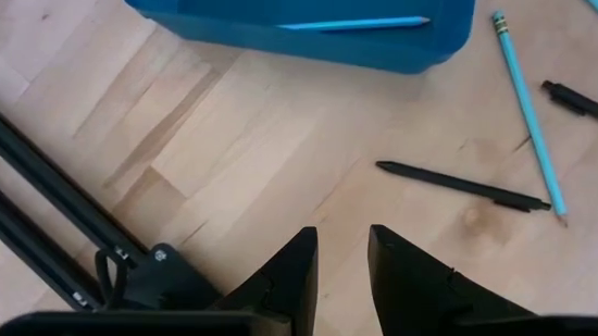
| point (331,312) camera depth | 0.302 m |
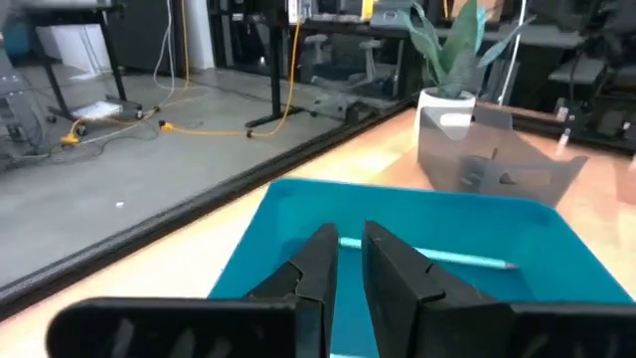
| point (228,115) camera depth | 3.311 m |
